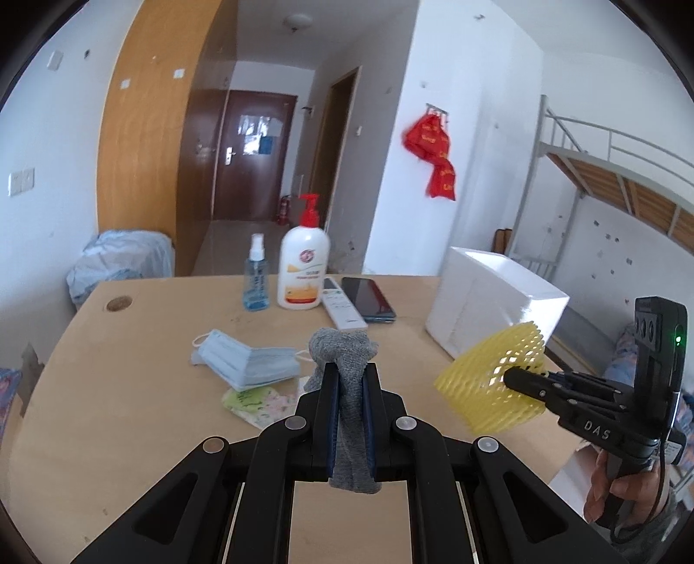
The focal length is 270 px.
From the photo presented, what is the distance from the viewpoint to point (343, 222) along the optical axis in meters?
2.140

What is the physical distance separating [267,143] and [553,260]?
3.888 m

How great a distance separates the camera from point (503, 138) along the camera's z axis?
1718 mm

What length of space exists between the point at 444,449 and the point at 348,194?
2.165m

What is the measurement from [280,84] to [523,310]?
427.9 centimetres

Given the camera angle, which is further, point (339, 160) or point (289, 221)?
point (289, 221)

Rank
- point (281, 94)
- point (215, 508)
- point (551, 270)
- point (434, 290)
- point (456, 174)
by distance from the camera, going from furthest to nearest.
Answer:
1. point (281, 94)
2. point (551, 270)
3. point (456, 174)
4. point (434, 290)
5. point (215, 508)

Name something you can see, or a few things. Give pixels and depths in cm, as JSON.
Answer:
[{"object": "white foam box", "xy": [490, 303], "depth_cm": 34.4}, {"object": "green tissue pack", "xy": [256, 401], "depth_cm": 25.8}, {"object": "grey sock", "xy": [344, 347], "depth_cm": 11.9}, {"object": "lotion pump bottle", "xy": [303, 273], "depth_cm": 43.2}, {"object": "remote", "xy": [342, 303], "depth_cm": 47.6}, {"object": "wooden table", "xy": [129, 390], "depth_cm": 23.0}]

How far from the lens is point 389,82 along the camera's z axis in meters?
1.384

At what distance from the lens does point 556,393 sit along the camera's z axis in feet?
0.465

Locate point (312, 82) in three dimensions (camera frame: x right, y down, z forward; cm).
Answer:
(-53.9, -326.8, 295.5)

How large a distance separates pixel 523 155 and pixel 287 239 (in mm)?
2673

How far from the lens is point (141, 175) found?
1067mm

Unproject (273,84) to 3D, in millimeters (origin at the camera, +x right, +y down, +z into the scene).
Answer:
(-1090, -3167, 2819)

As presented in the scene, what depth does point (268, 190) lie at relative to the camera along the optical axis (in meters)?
3.682

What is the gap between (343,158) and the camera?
2.107m

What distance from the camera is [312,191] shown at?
2.880 meters

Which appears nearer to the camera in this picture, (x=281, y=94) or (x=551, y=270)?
(x=551, y=270)
